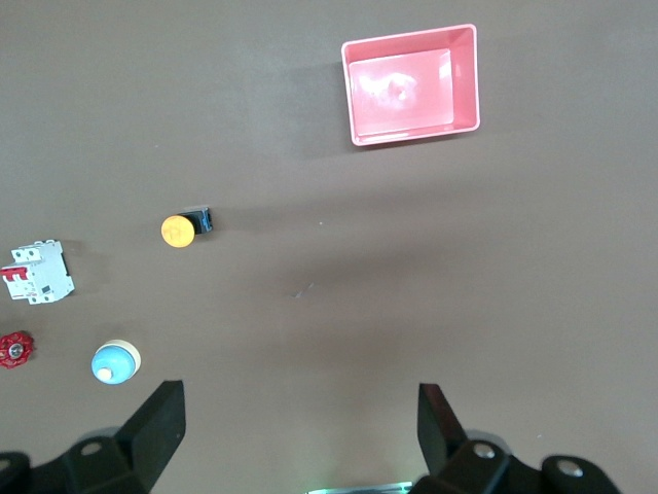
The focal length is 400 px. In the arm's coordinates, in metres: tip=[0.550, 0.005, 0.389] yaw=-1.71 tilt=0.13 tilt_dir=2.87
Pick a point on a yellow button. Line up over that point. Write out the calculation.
Yellow button: pixel (177, 226)
Where the gripper would land: (325, 222)
Error right in the picture ≈ -0.173 m
Error up in the picture ≈ 0.012 m
Picture right, in the arm's axes = (cos(yaw), sin(yaw)) = (cos(-1.71), sin(-1.71)) = (-0.139, -0.990)
Picture up, in the arm's axes = (-sin(yaw), cos(yaw)) = (0.990, -0.139)
Move = error right · picture right + error up · picture up = -0.173 · (-0.139, -0.990) + 0.012 · (0.990, -0.139) = (0.036, 0.170) m
Goal = tip + move = (0.550, 0.005) + (0.036, 0.170) = (0.586, 0.175) m
Distance to move = √(0.036² + 0.170²) = 0.174 m
Lined up before moving (within 0.02 m)? 0.174 ≥ 0.02, so no
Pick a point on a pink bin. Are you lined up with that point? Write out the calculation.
Pink bin: pixel (412, 81)
Where the gripper would land: (325, 222)
Error right in the picture ≈ 0.113 m
Error up in the picture ≈ 0.178 m
Picture right, in the arm's axes = (cos(yaw), sin(yaw)) = (cos(-1.71), sin(-1.71)) = (-0.139, -0.990)
Picture up, in the arm's axes = (-sin(yaw), cos(yaw)) = (0.990, -0.139)
Move = error right · picture right + error up · picture up = 0.113 · (-0.139, -0.990) + 0.178 · (0.990, -0.139) = (0.161, -0.137) m
Goal = tip + move = (0.550, 0.005) + (0.161, -0.137) = (0.711, -0.132) m
Distance to move = √(0.161² + (-0.137)²) = 0.211 m
Lined up (within 0.02 m)? 0.211 ≥ 0.02, so no
